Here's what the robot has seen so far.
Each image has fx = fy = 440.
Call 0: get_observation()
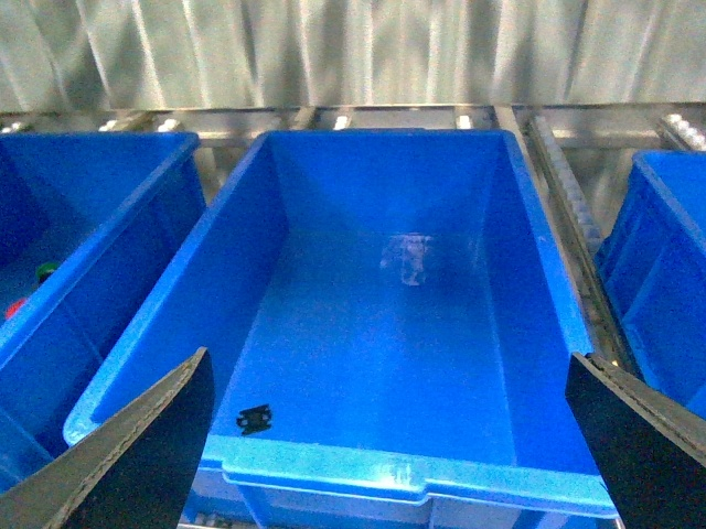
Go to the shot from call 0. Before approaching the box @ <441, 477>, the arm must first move 2 inches to the right and 6 inches down.
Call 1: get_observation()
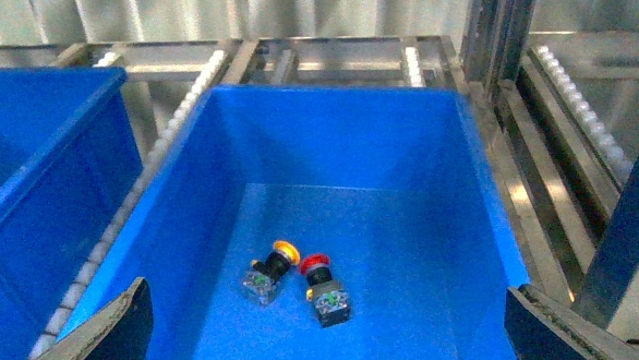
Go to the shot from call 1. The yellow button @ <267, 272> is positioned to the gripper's left.
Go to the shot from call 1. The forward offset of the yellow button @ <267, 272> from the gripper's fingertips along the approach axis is 13 inches.
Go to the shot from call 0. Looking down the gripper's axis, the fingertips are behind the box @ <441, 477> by 3 inches.
